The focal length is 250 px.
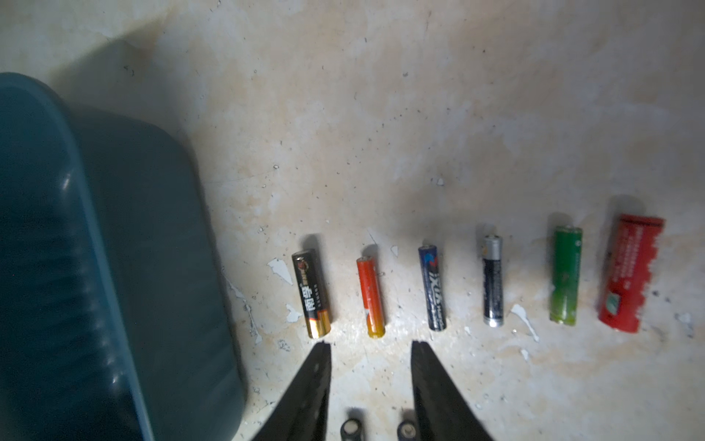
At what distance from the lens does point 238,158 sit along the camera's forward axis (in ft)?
0.538

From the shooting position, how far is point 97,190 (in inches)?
4.32

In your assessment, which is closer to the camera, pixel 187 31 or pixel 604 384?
pixel 604 384

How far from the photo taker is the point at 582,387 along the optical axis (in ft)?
0.411

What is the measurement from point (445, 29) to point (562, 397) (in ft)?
0.611

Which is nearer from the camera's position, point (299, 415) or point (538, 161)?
point (299, 415)

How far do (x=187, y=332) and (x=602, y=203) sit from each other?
224mm

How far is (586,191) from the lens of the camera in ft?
0.380

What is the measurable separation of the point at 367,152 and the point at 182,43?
0.146 meters

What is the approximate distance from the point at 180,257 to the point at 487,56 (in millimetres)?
195

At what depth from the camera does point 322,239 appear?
0.505ft

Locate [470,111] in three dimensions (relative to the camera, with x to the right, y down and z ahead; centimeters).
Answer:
(5.6, -4.9, 12.5)

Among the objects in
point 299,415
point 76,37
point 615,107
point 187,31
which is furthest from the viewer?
point 76,37

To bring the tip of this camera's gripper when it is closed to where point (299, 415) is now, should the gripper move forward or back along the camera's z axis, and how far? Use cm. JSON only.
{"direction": "back", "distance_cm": 3.3}

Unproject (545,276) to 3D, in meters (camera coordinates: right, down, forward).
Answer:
(0.093, 0.028, 0.124)

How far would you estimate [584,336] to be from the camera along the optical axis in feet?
0.402

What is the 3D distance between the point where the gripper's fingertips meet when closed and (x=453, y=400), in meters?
0.035

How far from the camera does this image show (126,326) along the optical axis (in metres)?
0.111

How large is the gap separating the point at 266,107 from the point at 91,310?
0.223 m

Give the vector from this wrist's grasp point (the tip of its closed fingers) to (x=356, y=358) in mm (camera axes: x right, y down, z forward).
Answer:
(-7, 33, 62)

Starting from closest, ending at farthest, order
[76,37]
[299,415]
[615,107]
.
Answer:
[299,415]
[615,107]
[76,37]

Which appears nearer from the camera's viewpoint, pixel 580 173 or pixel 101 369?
pixel 580 173

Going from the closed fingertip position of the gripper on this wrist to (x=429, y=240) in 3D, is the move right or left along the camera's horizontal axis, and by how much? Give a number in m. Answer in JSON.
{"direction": "right", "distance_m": 0.034}

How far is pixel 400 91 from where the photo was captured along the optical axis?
133 millimetres

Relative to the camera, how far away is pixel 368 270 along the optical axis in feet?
0.456

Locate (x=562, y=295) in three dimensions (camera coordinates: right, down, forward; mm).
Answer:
(95, 34, 116)

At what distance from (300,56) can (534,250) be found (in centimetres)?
16.2
